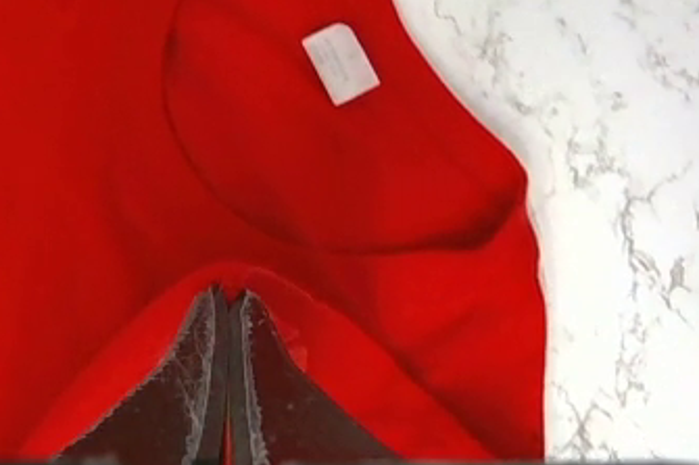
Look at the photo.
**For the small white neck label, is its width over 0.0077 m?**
Yep

